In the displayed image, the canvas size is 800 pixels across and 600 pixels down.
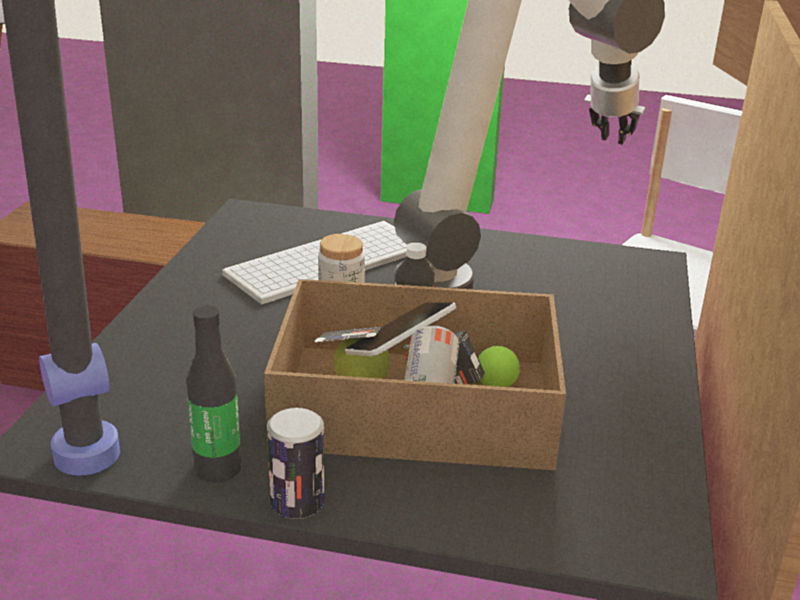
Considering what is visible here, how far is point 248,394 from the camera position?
1405 millimetres

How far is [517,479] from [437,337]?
21.3 centimetres

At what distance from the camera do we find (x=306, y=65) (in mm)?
2748

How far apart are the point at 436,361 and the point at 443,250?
35.7 centimetres

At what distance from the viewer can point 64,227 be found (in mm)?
1061

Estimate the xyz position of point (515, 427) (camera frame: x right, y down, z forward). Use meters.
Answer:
(0.147, 0.163, 1.248)

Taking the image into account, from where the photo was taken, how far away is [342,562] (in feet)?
7.25

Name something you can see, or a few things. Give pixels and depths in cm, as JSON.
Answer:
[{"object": "bottle", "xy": [212, 402], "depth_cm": 117.5}, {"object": "card", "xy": [348, 334], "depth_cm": 137.9}]

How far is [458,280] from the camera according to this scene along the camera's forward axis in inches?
65.27

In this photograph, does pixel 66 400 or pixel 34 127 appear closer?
pixel 34 127

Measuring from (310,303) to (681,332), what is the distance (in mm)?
609

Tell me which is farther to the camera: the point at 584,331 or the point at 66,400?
the point at 584,331

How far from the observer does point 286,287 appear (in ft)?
5.45

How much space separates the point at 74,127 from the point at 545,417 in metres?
3.99

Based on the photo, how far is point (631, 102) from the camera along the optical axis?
165.5cm

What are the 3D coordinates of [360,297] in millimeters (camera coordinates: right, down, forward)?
(-59, -4, 1465)

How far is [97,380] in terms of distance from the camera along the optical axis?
119.2 cm

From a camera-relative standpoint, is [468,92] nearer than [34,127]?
No
